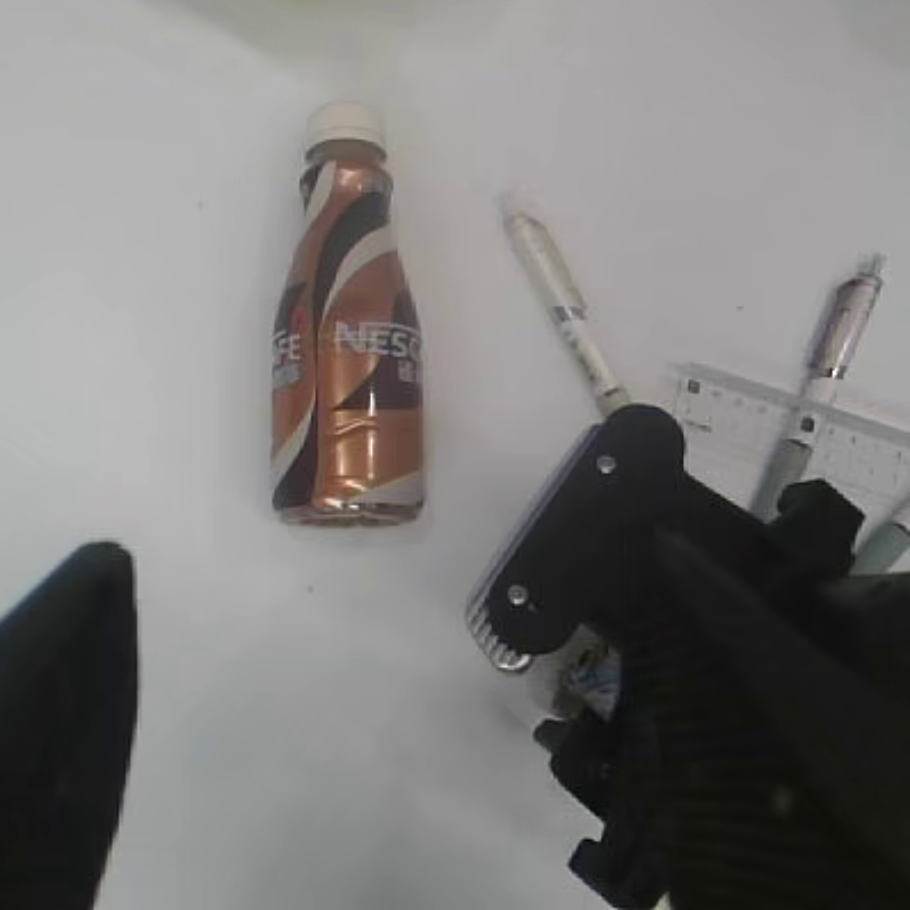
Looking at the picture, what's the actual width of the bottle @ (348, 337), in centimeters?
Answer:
It measures about 5 cm.
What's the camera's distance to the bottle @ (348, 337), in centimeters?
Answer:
41 cm.
